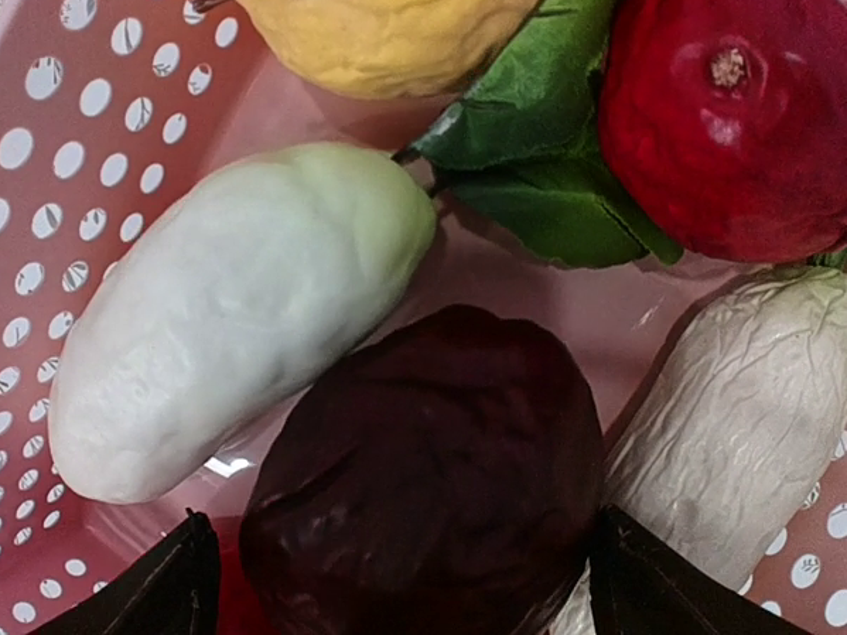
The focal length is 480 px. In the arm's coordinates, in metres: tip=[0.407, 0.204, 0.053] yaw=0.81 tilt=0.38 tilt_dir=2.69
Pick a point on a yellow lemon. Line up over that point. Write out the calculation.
Yellow lemon: at (376, 27)
Going straight down, the gripper lands at: (403, 539)
Gap right in the image ≈ 0.000 m
Gap up in the image ≈ 0.097 m
Image right, in the arm's axes = (cos(yaw), sin(yaw)) = (cos(0.81), sin(0.81)) = (0.689, 0.724)
Image up, in the arm's axes = (-sin(yaw), cos(yaw)) = (-0.724, 0.689)
Move = gap right * image right + gap up * image up = 0.000 * (0.689, 0.724) + 0.097 * (-0.724, 0.689) = (-0.070, 0.067) m
New position = tip + move = (0.407, 0.204) + (-0.070, 0.067) = (0.337, 0.271) m
Distance to move = sqrt((-0.070)^2 + 0.067^2) = 0.097 m
Lined up already (within 0.02 m)? 0.097 >= 0.02, so no
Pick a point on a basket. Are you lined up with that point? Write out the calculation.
Basket: at (109, 96)
Going straight down, the gripper lands at: (403, 539)
Gap right in the image ≈ -0.062 m
Gap up in the image ≈ 0.097 m
Image right, in the arm's axes = (cos(yaw), sin(yaw)) = (cos(0.81), sin(0.81)) = (0.689, 0.724)
Image up, in the arm's axes = (-sin(yaw), cos(yaw)) = (-0.724, 0.689)
Move = gap right * image right + gap up * image up = -0.062 * (0.689, 0.724) + 0.097 * (-0.724, 0.689) = (-0.113, 0.022) m
New position = tip + move = (0.407, 0.204) + (-0.113, 0.022) = (0.294, 0.226) m
Distance to move = sqrt((-0.113)^2 + 0.022^2) = 0.115 m
Lined up (within 0.02 m)? 0.115 >= 0.02, so no
